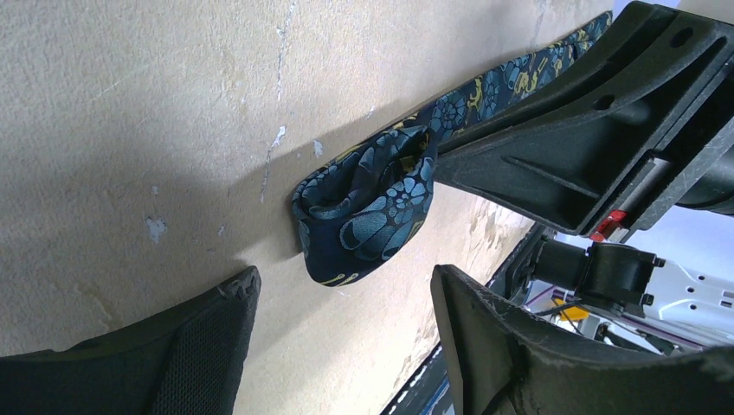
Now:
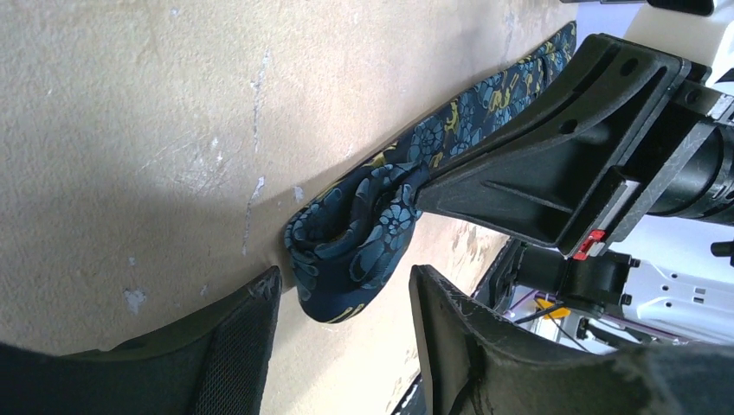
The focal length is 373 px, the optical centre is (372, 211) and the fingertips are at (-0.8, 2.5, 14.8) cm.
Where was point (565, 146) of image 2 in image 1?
[598, 124]
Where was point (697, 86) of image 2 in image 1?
out of view
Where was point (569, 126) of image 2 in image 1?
[604, 102]
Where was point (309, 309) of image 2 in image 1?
[309, 266]
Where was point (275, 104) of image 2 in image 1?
[299, 54]
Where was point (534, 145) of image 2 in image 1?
[563, 121]
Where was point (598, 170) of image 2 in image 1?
[633, 154]
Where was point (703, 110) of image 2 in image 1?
out of view
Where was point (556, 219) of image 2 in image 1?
[580, 204]
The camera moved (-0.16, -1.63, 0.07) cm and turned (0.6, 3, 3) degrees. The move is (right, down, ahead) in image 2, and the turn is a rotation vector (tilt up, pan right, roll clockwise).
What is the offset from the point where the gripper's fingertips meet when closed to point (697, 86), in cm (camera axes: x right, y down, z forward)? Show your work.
In image 1: out of view, so can't triangulate
Depth ≈ 14.8 cm
Right of the camera ≈ 13.1 cm
Down from the camera ≈ -5.0 cm
From the fingertips = (right, down, depth) − fingertips = (13.1, -5.0, 14.8) − (-0.8, 2.5, 14.8) = (13.9, -7.5, 0.0) cm
If I closed now, would that point be between the fingertips? no
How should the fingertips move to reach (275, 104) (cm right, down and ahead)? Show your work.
In image 1: (299, 54)
Lens distortion: small
Without the rotation = (299, 54) rotated by (-0.6, -3, -3) degrees = (271, 61)
Disparity in y = 61 − 104 = -43 px
Pixels from centre = 61 − 211 = -150 px
Depth = (focal length × move down − pixels from centre × move ahead) ÷ disparity = (373 × (-1.63) − (-150) × 0.07) ÷ (-43) = (-607.99 − (-10.5)) ÷ (-43) = -597.49 ÷ (-43) = 13.9 cm
Right of the camera = (x − centre x) × depth ÷ focal length = (275 − 372) × 13.9 ÷ 373 = -3.6 cm
Down from the camera = (y − centre y) × depth ÷ focal length = (104 − 211) × 13.9 ÷ 373 = -4.0 cm
From the fingertips = (right, down, depth) − fingertips = (-3.6, -4.0, 13.9) − (-0.8, 2.5, 14.8) = (-2.8, -6.5, -0.9) cm
If I closed now, would that point be between the fingertips? no
